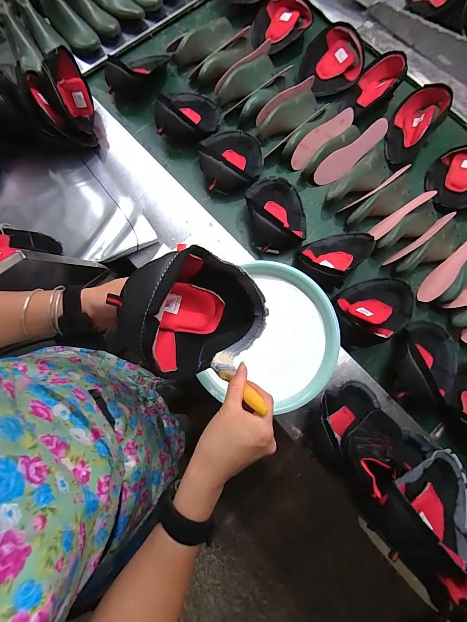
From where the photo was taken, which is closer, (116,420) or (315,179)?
(116,420)

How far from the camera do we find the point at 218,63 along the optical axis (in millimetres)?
797

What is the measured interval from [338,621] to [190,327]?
1471 millimetres

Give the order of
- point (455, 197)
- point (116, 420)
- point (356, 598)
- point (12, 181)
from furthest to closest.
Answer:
point (356, 598) → point (455, 197) → point (12, 181) → point (116, 420)

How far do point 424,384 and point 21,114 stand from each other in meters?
1.07

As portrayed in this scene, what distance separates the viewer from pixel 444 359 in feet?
2.20

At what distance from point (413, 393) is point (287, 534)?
0.98 metres

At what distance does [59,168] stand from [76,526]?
0.80 metres

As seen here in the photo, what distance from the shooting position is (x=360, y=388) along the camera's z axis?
640 mm

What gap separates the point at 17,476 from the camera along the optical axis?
0.19 m

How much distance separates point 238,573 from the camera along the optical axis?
1.15 meters

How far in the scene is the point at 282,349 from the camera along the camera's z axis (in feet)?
1.92

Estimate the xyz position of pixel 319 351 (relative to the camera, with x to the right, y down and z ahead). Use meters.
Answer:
(0.182, 0.085, 0.579)

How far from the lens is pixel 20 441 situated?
0.683 feet

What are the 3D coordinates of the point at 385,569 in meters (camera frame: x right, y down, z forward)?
(0.580, 0.985, 1.047)

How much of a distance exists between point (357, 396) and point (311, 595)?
41.96 inches

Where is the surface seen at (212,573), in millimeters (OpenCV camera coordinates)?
(-89, 1090, 1141)

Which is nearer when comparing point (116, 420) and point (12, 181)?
point (116, 420)

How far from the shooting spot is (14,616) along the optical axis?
0.15 m

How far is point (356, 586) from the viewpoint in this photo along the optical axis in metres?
1.09

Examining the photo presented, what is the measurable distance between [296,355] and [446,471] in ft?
1.10

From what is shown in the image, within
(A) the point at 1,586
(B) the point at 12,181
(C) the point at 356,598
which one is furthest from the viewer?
(C) the point at 356,598
